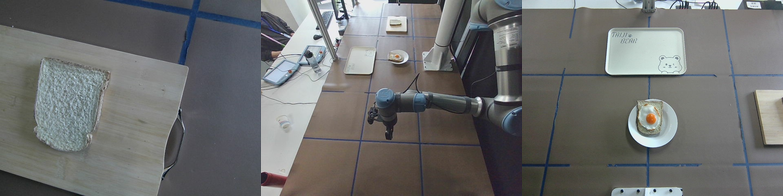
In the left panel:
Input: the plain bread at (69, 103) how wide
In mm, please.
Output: Just about 107 millimetres.
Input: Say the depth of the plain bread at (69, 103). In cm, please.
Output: Its depth is about 30.0 centimetres.
